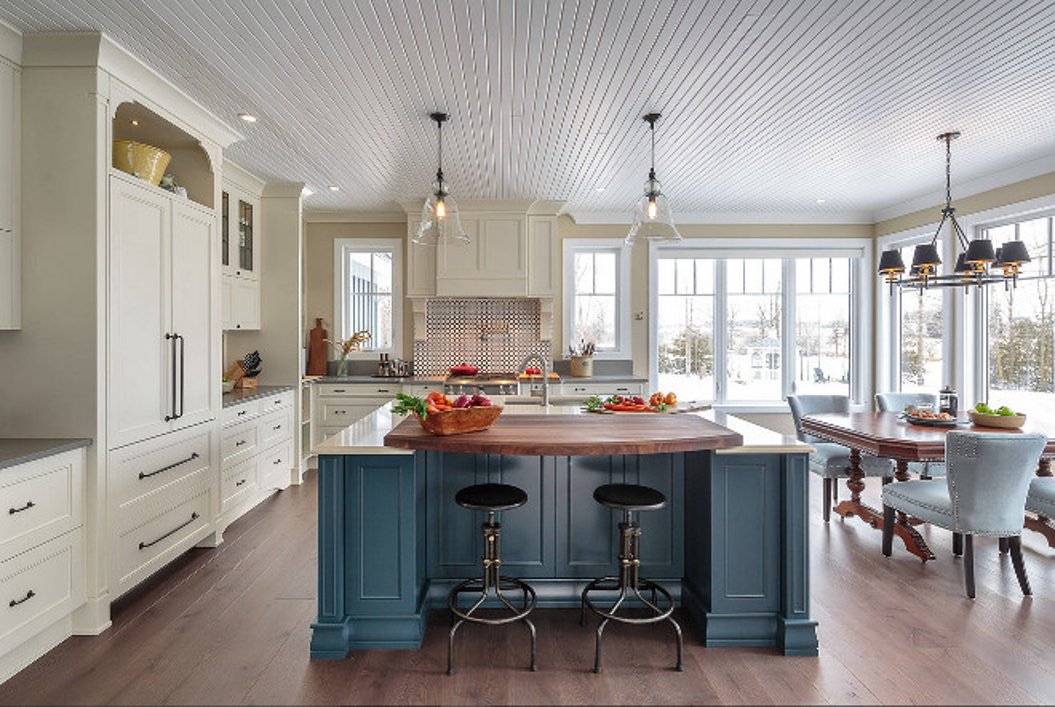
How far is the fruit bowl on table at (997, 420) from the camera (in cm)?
361.3
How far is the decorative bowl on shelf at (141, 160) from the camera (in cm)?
301.1
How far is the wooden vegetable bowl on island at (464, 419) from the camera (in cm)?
245.3
